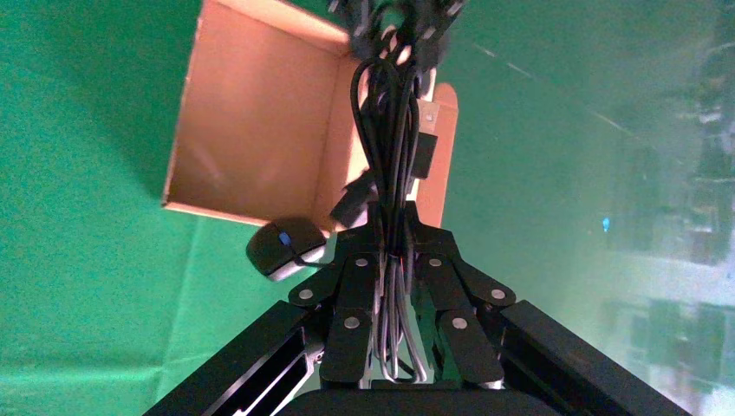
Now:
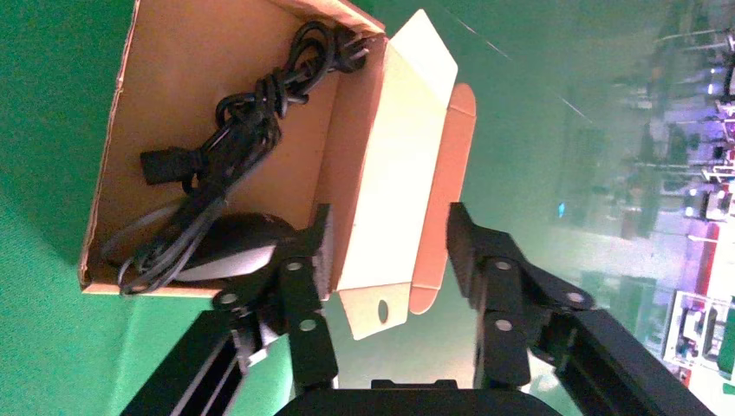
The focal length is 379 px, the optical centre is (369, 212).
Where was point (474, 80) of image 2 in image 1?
[459, 84]
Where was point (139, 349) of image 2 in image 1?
[198, 266]
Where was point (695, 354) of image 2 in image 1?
out of view
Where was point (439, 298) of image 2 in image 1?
hidden
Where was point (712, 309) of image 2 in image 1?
out of view
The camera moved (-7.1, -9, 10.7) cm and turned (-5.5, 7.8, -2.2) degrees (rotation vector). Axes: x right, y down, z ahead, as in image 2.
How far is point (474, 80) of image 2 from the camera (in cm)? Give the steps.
Match in image 1: (459, 84)
Lens distortion: small
Corrected for the turn = (459, 84) rotated by (5.5, -7.8, 2.2) degrees = (414, 48)
Parallax in x = 414 - 474 = -60 px
Pixels from centre = 414 - 369 = 45 px
Depth = (focal length × move right - pixels from centre × move ahead) / parallax = (379 × (-7.1) - 45 × 10.7) / (-60) = (-2690.9 - 481.5) / (-60) = -3172.4 / (-60) = 52.9 cm
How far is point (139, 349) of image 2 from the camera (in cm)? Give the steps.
Match in image 1: (198, 266)
Lens distortion: small
Corrected for the turn = (198, 266) rotated by (5.5, -7.8, 2.2) degrees = (132, 224)
Parallax in y = 224 - 349 = -125 px
Pixels from centre = 224 - 212 = 12 px
Depth = (focal length × move down - pixels from centre × move ahead) / parallax = (379 × (-9) - 12 × 10.7) / (-125) = (-3411 - 128.4) / (-125) = -3539.4 / (-125) = 28.3 cm
